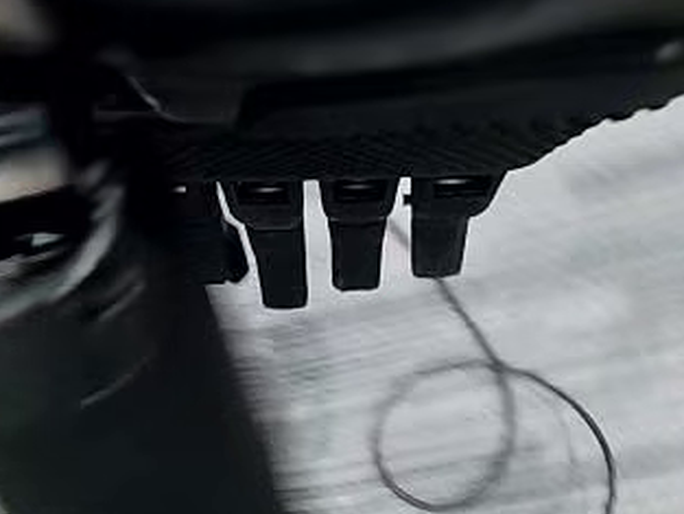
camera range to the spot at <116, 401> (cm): 6.4
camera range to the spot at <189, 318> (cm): 6.9
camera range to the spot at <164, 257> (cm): 6.6
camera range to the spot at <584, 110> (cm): 6.8
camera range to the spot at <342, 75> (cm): 5.8
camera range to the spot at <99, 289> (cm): 6.1
